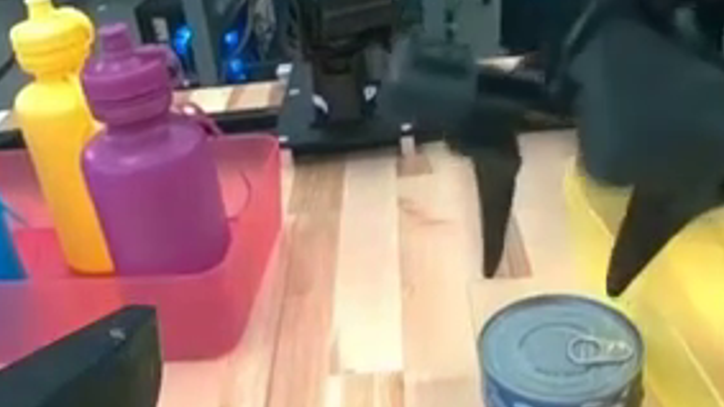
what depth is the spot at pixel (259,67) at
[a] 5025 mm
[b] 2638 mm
[b] 2638 mm
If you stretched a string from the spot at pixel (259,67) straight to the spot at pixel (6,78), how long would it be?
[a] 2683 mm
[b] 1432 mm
[b] 1432 mm
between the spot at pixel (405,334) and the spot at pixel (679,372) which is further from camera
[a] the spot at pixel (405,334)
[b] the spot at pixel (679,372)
[a] the spot at pixel (405,334)
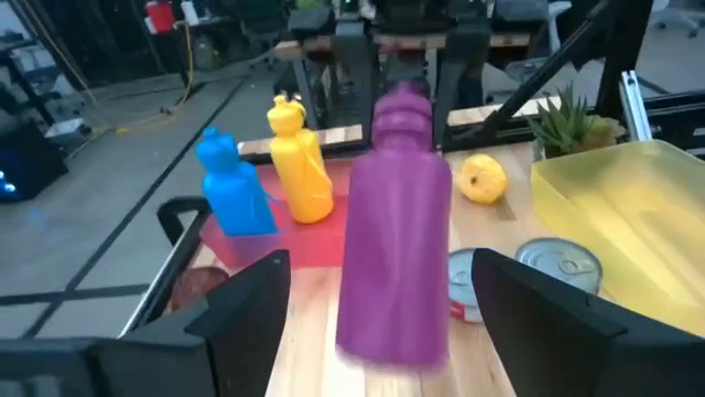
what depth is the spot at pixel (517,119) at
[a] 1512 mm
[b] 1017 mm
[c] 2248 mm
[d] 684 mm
[d] 684 mm
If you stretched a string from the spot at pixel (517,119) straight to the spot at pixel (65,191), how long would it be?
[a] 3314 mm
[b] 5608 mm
[a] 3314 mm
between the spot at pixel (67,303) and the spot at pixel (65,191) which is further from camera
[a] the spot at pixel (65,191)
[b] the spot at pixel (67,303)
[a] the spot at pixel (65,191)
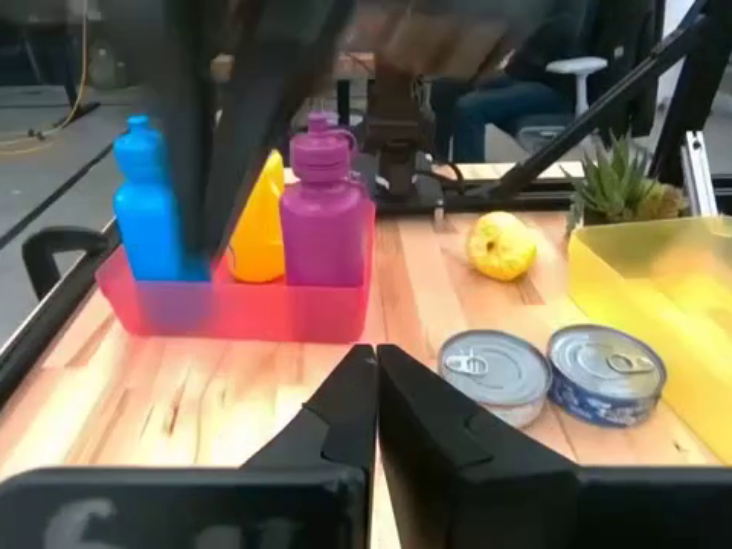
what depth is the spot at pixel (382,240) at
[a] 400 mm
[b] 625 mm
[b] 625 mm
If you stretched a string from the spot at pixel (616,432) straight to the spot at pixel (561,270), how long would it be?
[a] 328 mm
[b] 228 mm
[b] 228 mm
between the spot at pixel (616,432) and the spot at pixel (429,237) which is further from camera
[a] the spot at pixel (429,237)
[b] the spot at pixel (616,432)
[a] the spot at pixel (429,237)
